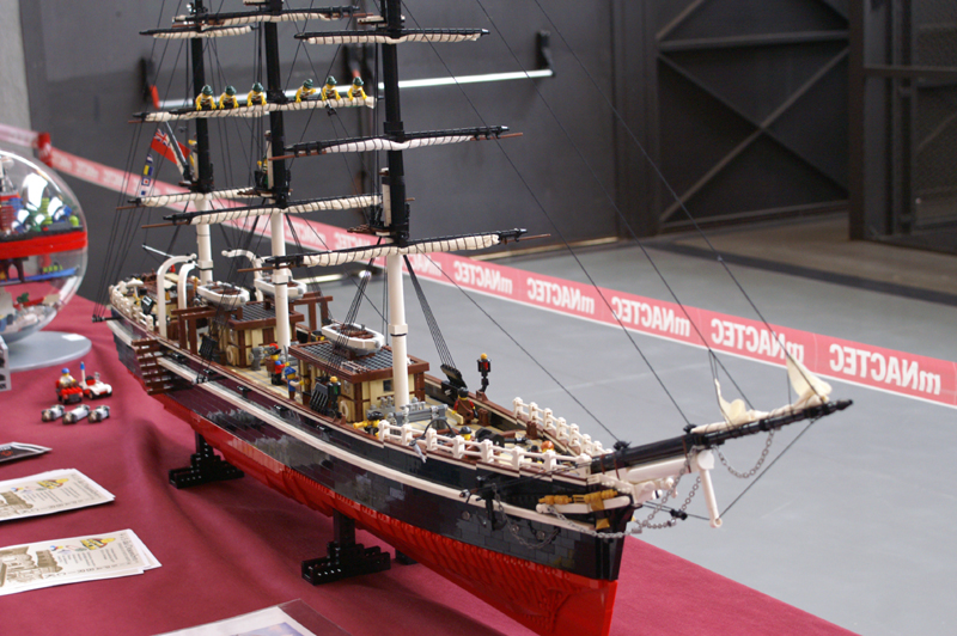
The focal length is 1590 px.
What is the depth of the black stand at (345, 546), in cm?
179.9
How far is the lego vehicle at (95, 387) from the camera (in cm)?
273.1
